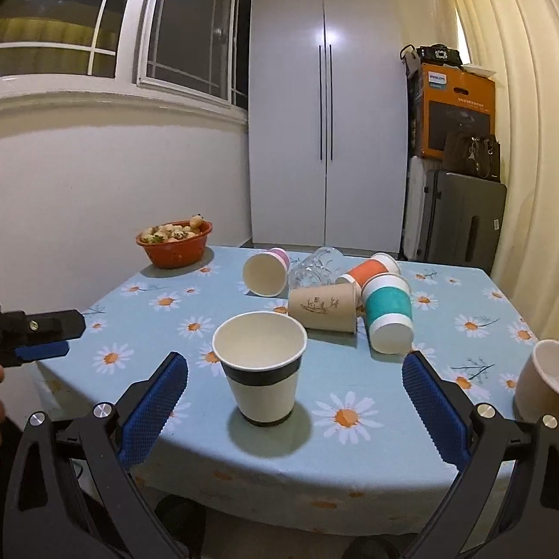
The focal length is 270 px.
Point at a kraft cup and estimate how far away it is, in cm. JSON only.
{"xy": [324, 307], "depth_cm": 33.1}
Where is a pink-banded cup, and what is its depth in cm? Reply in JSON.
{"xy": [264, 272], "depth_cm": 43.6}
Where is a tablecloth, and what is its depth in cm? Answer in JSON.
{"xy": [449, 323], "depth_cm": 36.2}
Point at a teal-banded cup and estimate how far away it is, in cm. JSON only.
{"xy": [386, 313], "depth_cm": 30.1}
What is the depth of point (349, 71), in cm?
124.5
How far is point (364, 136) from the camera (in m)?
1.42
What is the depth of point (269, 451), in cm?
19.9
